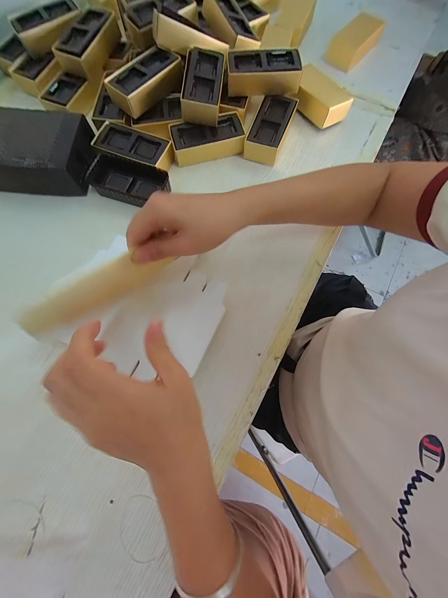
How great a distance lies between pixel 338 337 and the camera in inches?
11.75

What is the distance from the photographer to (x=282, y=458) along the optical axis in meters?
0.51

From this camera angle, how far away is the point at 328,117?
35.9 cm

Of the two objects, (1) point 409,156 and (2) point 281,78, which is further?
(1) point 409,156

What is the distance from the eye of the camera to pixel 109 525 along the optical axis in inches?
9.24

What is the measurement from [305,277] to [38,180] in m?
0.42

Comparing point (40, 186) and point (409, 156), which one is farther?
point (409, 156)

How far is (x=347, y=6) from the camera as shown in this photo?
513 millimetres

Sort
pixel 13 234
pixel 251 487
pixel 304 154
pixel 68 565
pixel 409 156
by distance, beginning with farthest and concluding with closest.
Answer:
pixel 251 487 > pixel 409 156 > pixel 304 154 > pixel 13 234 > pixel 68 565

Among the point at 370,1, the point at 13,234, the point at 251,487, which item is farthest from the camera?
the point at 251,487

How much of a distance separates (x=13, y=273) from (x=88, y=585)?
377mm

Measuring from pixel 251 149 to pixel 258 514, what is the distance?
0.90 m

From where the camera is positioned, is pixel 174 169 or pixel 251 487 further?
pixel 251 487

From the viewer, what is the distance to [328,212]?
247mm

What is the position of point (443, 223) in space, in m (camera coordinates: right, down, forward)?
(0.197, -0.067, 0.193)

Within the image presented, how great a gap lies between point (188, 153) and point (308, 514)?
46.71 inches

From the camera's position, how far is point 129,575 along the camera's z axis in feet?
0.72

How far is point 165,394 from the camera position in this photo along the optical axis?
0.15m

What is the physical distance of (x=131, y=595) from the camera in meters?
0.21

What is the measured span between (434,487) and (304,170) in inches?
16.46

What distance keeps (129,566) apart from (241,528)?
0.47m

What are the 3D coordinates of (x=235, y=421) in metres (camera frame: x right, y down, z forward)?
(0.014, 0.149, 0.263)

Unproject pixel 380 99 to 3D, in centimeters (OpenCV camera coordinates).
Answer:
(28.9, -36.7, 39.9)
